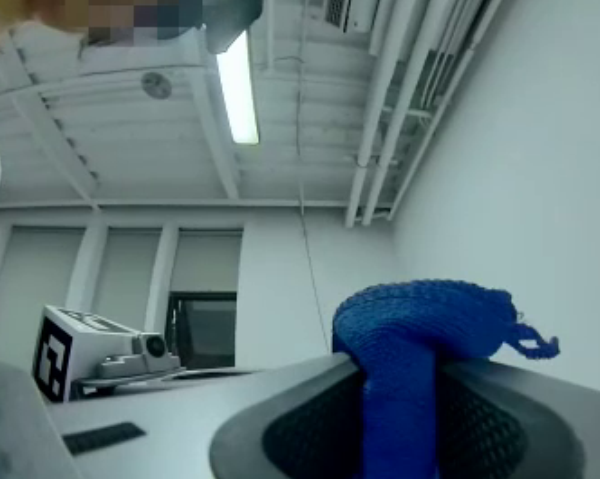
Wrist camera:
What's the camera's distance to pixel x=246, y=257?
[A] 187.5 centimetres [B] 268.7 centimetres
B
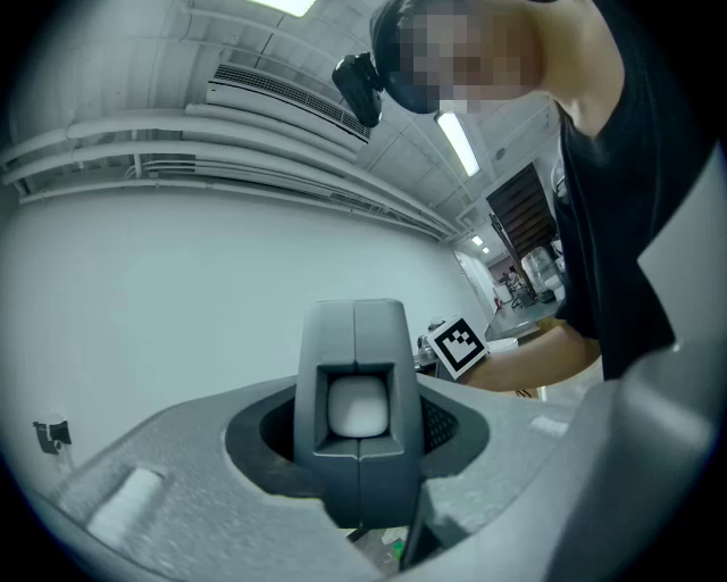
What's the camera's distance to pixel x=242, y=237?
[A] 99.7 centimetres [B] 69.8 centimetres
A
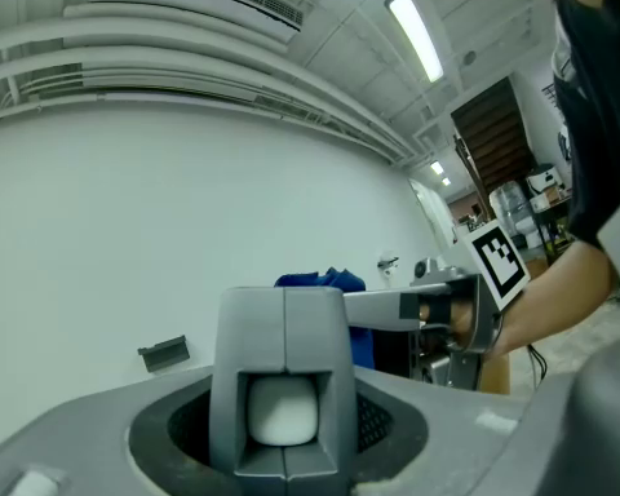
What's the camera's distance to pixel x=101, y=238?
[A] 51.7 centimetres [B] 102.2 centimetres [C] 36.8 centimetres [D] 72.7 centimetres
A
